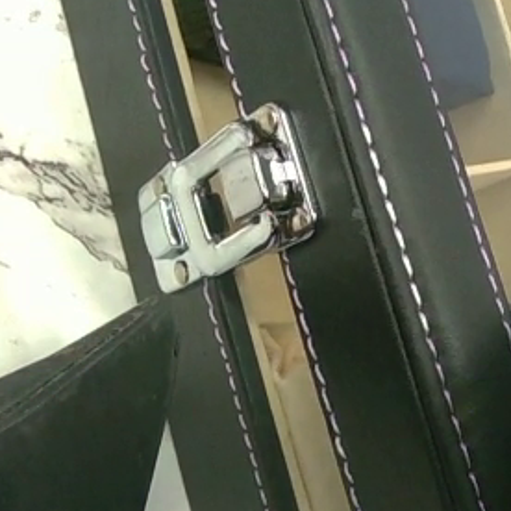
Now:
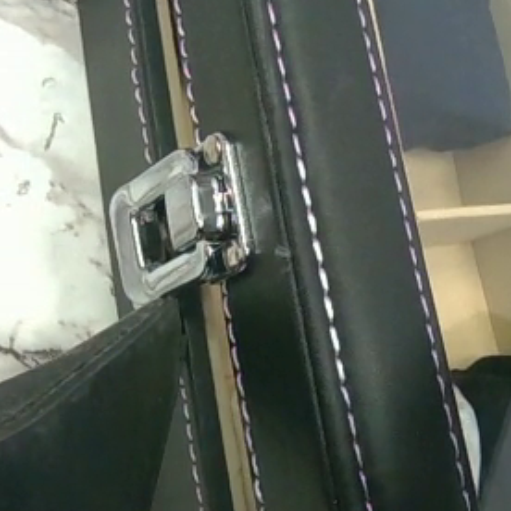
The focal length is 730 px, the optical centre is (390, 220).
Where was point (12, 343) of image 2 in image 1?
[21, 151]
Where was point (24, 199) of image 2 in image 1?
[35, 26]
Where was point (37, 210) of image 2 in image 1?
[48, 37]
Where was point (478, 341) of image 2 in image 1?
hidden
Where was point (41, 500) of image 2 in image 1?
on the gripper
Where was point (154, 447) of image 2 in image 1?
on the gripper
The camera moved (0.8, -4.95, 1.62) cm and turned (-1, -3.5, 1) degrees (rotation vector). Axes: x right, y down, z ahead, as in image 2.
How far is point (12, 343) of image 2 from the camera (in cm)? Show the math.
In image 1: (21, 151)
Lens distortion: small
With the camera's turn undone = (21, 151) rotated by (1, 3.5, -1) degrees = (74, 146)
Parallax in y = 146 - 343 = -197 px
Pixels from centre = 146 - 220 = -74 px
Depth = (focal length * move down - pixels from centre * move ahead) / parallax = (730 * (-4.95) - (-74) * 1.62) / (-197) = (-3613.5 - (-119.88)) / (-197) = -3493.62 / (-197) = 17.7 cm
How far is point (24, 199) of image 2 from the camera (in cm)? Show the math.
In image 1: (35, 26)
Lens distortion: small
With the camera's turn undone = (35, 26) rotated by (1, 3.5, -1) degrees = (84, 24)
Parallax in y = 24 - 199 = -175 px
Pixels from centre = 24 - 220 = -196 px
Depth = (focal length * move down - pixels from centre * move ahead) / parallax = (730 * (-4.95) - (-196) * 1.62) / (-175) = (-3613.5 - (-317.52)) / (-175) = -3295.98 / (-175) = 18.8 cm
